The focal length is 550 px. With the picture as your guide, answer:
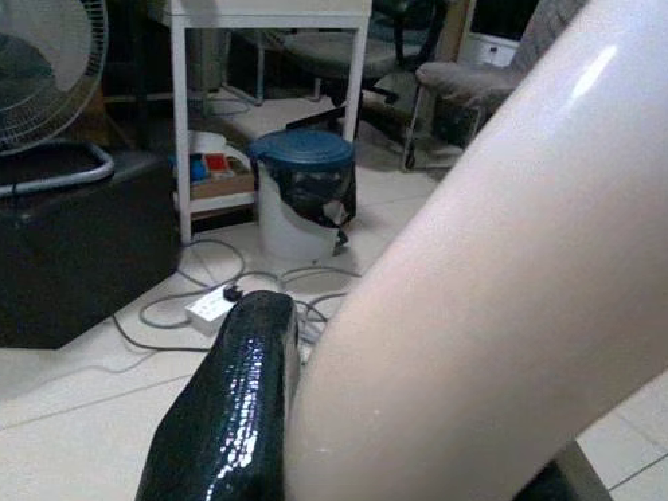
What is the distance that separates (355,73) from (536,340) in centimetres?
140.7

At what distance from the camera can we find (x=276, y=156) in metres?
1.17

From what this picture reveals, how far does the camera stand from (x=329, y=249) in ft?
4.34

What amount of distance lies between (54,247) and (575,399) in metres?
0.98

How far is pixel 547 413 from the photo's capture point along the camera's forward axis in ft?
0.22

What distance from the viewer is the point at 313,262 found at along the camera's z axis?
131.8 centimetres

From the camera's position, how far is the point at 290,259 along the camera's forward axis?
4.266 ft

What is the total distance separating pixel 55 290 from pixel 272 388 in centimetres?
99.7

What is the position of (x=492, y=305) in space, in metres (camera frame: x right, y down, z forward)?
(0.018, 0.007, 0.065)

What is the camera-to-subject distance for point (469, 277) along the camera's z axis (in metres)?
0.07

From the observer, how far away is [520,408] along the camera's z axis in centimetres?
6.7

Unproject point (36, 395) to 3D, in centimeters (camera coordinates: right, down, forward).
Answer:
(-50.3, 24.6, 88.3)

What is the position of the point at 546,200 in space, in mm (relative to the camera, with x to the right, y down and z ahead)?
(24, -6, 63)

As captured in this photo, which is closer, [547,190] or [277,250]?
[547,190]

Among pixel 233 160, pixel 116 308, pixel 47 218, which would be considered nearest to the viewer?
pixel 47 218

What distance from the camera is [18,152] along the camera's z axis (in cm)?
98.6

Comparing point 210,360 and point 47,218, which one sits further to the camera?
point 47,218

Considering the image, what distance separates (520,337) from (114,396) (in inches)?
37.59

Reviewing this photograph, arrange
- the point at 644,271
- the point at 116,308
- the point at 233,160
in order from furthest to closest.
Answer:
the point at 233,160, the point at 116,308, the point at 644,271

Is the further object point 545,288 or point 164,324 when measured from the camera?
point 164,324

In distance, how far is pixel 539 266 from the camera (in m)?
0.06

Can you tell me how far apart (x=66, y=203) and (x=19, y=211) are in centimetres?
7.8
